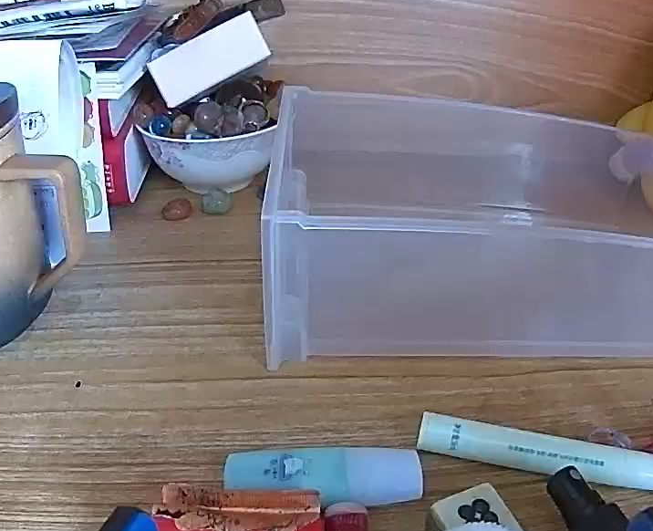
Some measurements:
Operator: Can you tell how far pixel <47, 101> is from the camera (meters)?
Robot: Maybe 0.255 meters.
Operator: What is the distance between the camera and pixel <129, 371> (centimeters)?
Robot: I'd estimate 24.4 centimeters.
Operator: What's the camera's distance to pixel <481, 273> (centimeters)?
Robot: Roughly 22.5 centimeters.
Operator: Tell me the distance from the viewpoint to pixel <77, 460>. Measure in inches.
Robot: Roughly 8.0 inches from the viewpoint.
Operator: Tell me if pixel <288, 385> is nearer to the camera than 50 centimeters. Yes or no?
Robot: Yes.
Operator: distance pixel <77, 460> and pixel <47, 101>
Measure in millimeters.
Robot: About 175 millimeters.
